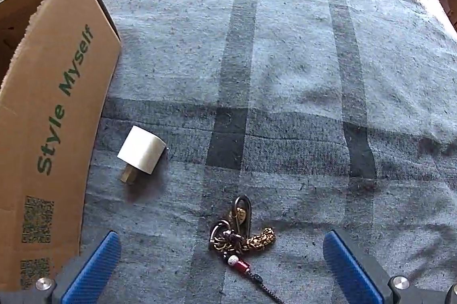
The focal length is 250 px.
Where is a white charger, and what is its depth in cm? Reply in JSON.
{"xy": [142, 147], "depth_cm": 18.1}
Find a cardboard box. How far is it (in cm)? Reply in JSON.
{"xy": [28, 213], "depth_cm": 12.1}
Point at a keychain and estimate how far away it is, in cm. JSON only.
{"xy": [231, 238], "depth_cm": 17.7}
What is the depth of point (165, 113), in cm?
21.2
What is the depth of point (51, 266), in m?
0.14
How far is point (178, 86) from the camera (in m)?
0.22
